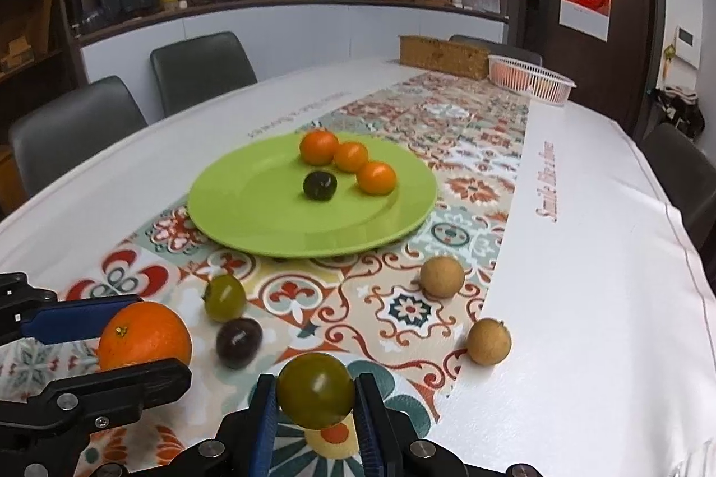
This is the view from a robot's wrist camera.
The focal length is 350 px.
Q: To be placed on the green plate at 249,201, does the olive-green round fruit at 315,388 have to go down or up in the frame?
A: up
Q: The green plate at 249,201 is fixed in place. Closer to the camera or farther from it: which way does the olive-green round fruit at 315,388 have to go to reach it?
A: farther
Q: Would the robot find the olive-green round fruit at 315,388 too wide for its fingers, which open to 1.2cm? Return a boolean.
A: true
